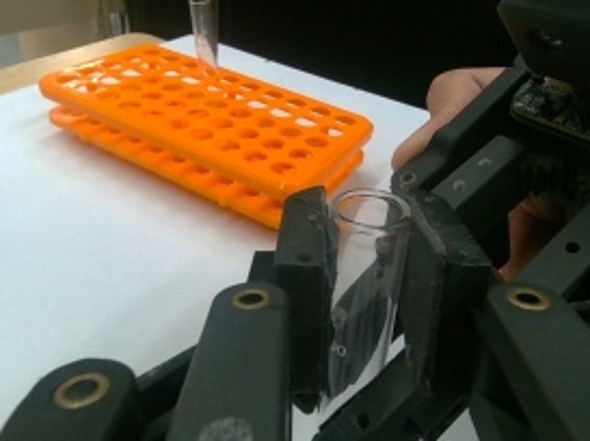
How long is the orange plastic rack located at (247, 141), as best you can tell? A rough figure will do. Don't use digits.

Twenty-five centimetres

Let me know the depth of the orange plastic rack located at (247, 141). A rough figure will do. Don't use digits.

Thirty-two centimetres

